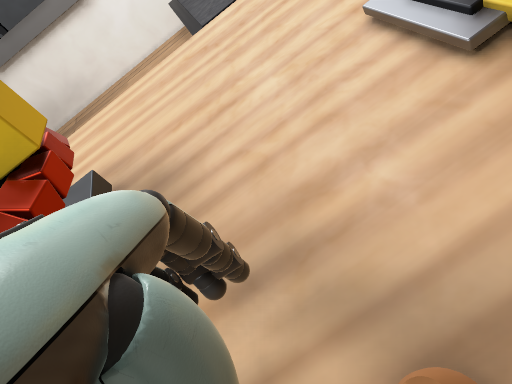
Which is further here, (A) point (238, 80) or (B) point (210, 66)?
(B) point (210, 66)

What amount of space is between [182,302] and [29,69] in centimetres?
409.6

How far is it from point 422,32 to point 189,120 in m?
0.26

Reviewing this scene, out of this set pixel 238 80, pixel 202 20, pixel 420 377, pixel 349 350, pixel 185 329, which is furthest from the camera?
pixel 202 20

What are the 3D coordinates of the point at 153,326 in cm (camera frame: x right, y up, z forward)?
(-2.2, -2.9, 8.3)

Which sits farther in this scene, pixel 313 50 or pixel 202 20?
pixel 202 20

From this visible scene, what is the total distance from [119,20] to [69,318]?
155.21 inches

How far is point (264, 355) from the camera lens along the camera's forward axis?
0.712 ft

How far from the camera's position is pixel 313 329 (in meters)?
0.21

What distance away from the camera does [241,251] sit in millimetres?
277

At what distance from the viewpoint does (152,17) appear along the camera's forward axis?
3557mm

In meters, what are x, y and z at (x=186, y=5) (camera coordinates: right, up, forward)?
(-0.523, 1.402, 2.934)

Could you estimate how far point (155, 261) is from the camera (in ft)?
0.37

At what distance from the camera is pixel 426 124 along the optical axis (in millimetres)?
257

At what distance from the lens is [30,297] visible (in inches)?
2.54

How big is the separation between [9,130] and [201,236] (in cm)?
17.7

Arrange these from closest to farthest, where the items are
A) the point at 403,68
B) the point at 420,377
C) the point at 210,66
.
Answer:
the point at 420,377, the point at 403,68, the point at 210,66

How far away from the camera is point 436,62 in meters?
0.29

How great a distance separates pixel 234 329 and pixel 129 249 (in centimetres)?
16.0

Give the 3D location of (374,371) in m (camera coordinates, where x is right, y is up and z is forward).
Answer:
(0.055, -0.083, 0.181)

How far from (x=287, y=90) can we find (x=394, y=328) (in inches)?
10.01

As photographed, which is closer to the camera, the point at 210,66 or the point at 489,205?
the point at 489,205

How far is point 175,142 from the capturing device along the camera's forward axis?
44.1cm
